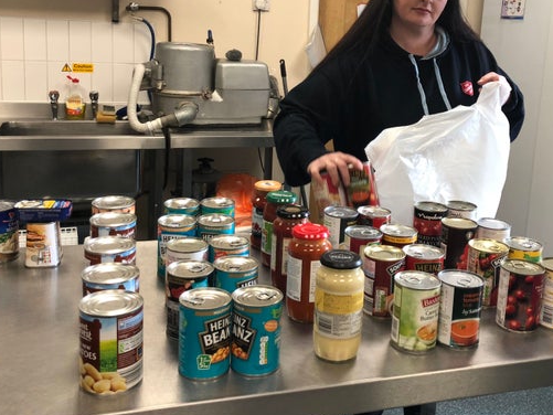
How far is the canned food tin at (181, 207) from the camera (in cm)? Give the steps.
Edge pixels: (163, 205), (199, 207)
Actual size ≈ 7.0 cm
Apparent size = √((199 − 163)² + (207 − 205)²) = 36 px
Focal length ≈ 640 px
Depth = focal length × actual size ÷ apparent size = 640 × 7.0 ÷ 36 = 124.4 cm
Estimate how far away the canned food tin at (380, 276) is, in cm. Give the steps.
Edge pixels: (383, 244), (383, 318)
Actual size ≈ 12.2 cm
Apparent size = 318 − 244 = 74 px
Depth = focal length × actual size ÷ apparent size = 640 × 12.2 ÷ 74 = 105.5 cm
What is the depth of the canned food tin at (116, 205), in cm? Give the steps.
Edge pixels: (91, 205), (135, 204)
Actual size ≈ 8.5 cm
Apparent size = √((135 − 91)² + (205 − 204)²) = 44 px
Depth = focal length × actual size ÷ apparent size = 640 × 8.5 ÷ 44 = 123.6 cm
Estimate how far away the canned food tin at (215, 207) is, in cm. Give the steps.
Edge pixels: (199, 204), (235, 207)
Actual size ≈ 6.9 cm
Apparent size = √((235 − 199)² + (207 − 204)²) = 36 px
Depth = focal length × actual size ÷ apparent size = 640 × 6.9 ÷ 36 = 122.7 cm
